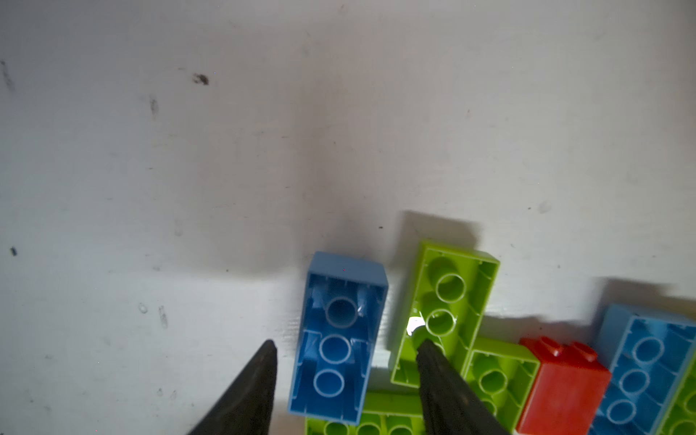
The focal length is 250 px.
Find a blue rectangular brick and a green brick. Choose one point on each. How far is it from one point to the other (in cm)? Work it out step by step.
Blue rectangular brick: pixel (346, 286), depth ≈ 10.0 cm
Green brick: pixel (504, 367), depth ≈ 11.8 cm
Offset across the image ≈ 8.7 cm
Depth offset = 11.8 - 10.0 = 1.8 cm
Straight-line distance = sqrt(offset across the image^2 + depth offset^2) = sqrt(8.7^2 + 1.8^2) = 8.9 cm
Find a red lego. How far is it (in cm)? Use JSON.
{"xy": [571, 382], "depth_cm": 11.1}
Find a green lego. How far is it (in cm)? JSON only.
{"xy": [453, 278], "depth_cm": 10.8}
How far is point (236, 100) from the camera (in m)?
0.10
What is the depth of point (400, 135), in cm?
10.4
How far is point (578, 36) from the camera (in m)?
0.10
